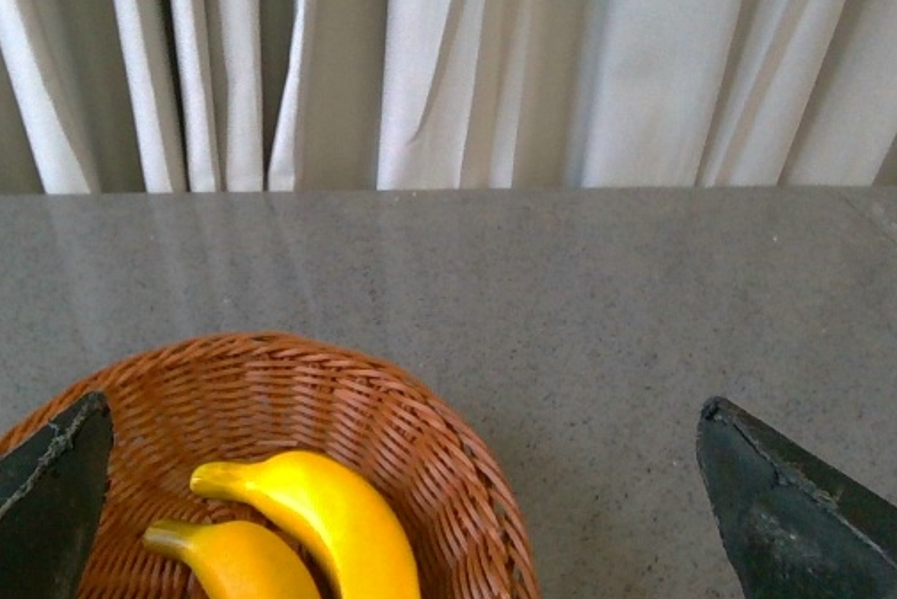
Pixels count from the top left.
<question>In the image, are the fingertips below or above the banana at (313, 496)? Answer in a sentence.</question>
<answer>The fingertips appear above the banana at (313, 496) in the image.</answer>
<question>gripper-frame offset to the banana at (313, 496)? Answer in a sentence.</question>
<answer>It's 23 mm to the left, 175 mm down and 138 mm forward in the gripper's frame.</answer>
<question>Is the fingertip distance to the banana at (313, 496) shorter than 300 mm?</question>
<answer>Yes</answer>
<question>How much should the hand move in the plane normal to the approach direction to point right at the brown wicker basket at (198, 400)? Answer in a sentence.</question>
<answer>Move the gripper 86 mm to the left and 180 mm down.</answer>
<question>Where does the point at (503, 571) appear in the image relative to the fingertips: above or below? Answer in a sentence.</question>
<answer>In the image, the point at (503, 571) is below the fingertips.</answer>
